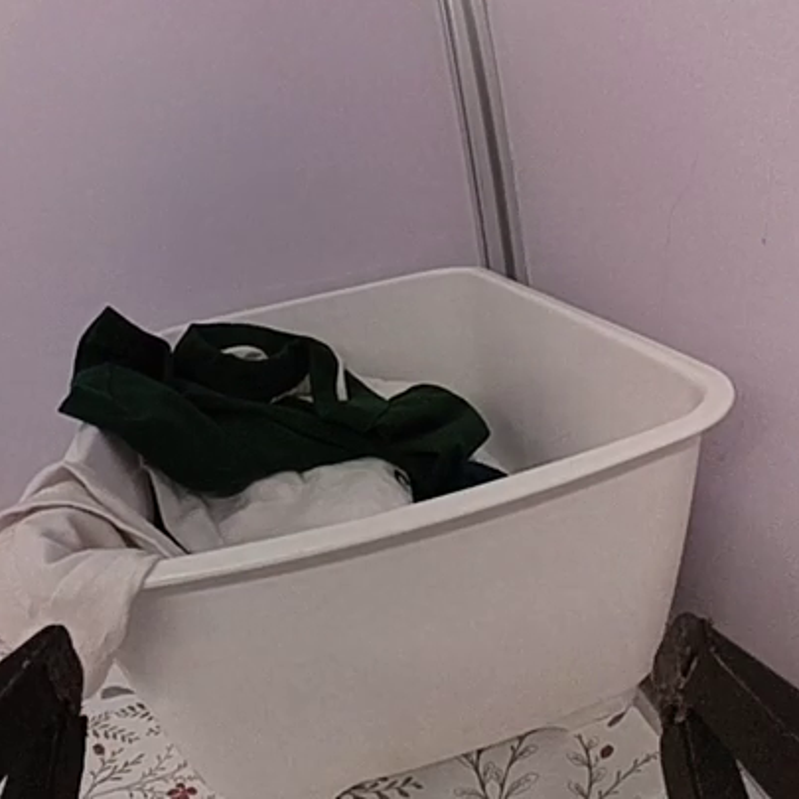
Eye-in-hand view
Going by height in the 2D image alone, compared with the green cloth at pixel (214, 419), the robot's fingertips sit lower.
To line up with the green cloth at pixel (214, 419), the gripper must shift left.
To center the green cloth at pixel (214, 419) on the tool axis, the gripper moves 0.084 m left and 0.122 m down.
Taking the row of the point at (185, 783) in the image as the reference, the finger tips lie above it.
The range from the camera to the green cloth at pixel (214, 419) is 0.380 m.
